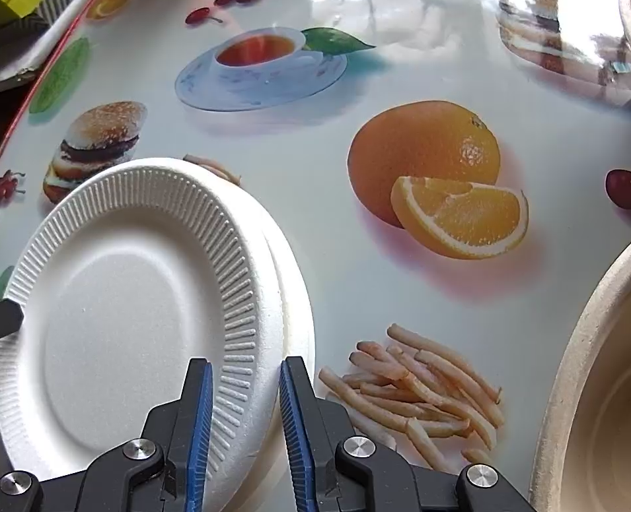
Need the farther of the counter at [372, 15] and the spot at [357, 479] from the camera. The counter at [372, 15].
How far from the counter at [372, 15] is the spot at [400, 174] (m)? 0.107 m.
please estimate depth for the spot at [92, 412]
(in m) 0.156 m.
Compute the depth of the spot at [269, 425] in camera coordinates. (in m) 0.121 m.
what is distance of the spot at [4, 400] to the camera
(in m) 0.157 m.
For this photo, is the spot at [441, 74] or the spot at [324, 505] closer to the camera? The spot at [324, 505].
